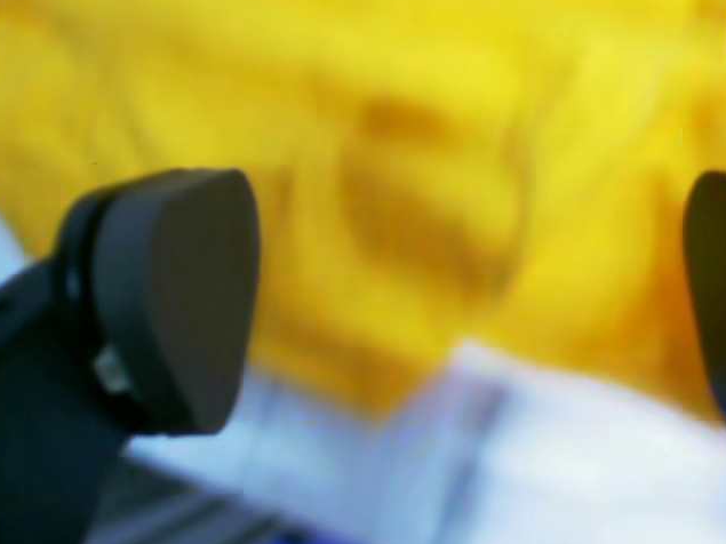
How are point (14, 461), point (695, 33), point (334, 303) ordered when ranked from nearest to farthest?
1. point (14, 461)
2. point (695, 33)
3. point (334, 303)

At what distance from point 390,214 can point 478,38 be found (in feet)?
0.176

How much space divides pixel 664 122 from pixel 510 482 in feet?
0.353

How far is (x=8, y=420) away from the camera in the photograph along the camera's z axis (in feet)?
0.222

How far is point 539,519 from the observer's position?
173 millimetres

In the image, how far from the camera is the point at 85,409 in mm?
77

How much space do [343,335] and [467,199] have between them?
57mm

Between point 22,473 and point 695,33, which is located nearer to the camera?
point 22,473

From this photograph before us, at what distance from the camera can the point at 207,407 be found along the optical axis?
0.087 meters

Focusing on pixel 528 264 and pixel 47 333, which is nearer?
pixel 47 333

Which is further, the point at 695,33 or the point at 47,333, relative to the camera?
the point at 695,33

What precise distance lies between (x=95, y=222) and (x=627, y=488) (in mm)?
144

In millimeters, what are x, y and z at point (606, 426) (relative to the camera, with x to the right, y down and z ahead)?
(65, 41, 160)

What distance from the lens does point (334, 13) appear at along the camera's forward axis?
18.2cm

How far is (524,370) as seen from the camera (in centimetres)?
17.0

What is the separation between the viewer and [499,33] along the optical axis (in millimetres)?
158

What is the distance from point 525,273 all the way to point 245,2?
119 mm

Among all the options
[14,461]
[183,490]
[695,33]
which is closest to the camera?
[14,461]

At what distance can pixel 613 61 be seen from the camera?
0.142 meters

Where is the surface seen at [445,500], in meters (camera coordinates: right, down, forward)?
(0.025, 0.068, 0.189)

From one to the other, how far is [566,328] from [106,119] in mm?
173

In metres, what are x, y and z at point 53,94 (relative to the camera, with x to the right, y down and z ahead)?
(-0.112, -0.066, 0.249)

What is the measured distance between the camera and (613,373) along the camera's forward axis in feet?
0.509
